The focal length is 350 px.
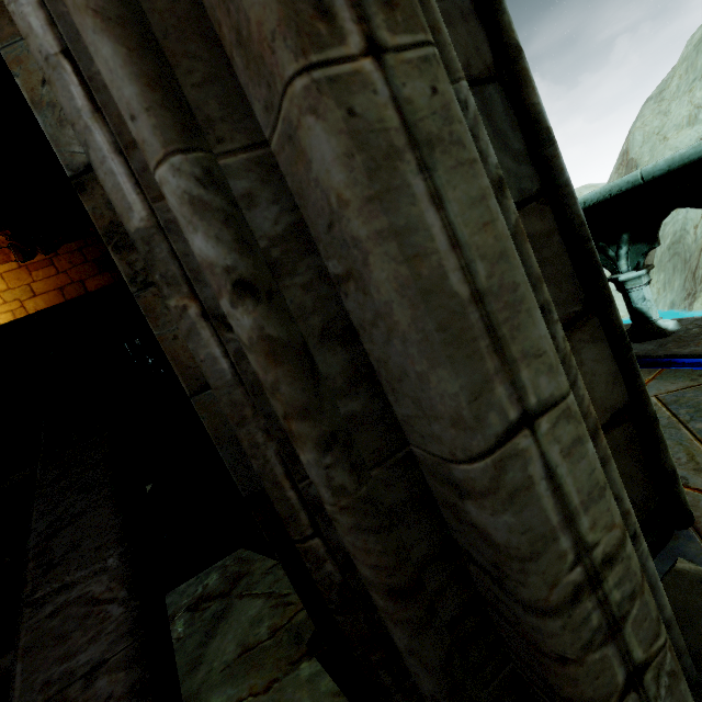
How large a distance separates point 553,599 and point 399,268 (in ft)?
1.73

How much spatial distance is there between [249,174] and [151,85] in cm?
15

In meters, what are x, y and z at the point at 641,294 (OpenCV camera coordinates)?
(2.36, -0.46, 2.85)

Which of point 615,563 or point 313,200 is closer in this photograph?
point 313,200

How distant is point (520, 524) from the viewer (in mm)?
497

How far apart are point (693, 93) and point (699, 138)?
9.23ft

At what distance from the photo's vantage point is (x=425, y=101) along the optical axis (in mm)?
466

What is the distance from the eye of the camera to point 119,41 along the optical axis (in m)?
0.45

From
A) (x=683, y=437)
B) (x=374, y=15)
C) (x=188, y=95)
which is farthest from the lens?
(x=683, y=437)

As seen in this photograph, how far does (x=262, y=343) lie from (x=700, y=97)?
28.0 m

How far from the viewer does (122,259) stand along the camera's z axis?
95 centimetres

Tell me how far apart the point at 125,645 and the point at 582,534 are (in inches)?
49.0

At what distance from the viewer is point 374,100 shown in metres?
0.44

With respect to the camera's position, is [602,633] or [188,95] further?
[602,633]

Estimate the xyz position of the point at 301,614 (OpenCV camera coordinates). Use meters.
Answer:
(-0.27, 1.44, 1.92)

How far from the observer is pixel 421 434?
549mm

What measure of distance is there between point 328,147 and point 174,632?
292 centimetres

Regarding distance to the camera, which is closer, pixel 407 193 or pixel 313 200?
pixel 407 193

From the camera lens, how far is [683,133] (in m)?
18.2

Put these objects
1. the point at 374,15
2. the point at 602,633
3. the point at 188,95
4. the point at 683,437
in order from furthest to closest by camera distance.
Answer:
the point at 683,437
the point at 602,633
the point at 188,95
the point at 374,15

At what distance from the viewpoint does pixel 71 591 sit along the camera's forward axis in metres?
1.14

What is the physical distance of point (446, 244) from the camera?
1.54 feet

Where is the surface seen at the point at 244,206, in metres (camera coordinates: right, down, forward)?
(-0.16, -0.22, 0.53)
